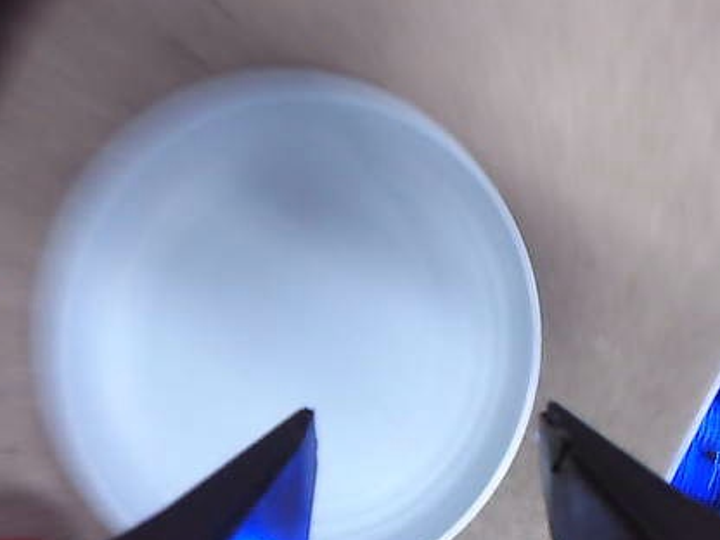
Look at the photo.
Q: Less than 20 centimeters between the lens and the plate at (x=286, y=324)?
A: no
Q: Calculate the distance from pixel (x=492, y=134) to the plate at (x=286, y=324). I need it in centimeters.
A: 11.2 centimeters
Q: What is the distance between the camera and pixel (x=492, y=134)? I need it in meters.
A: 0.301 meters
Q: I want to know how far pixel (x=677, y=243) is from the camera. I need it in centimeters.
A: 28.2 centimeters
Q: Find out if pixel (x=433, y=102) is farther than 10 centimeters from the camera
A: yes
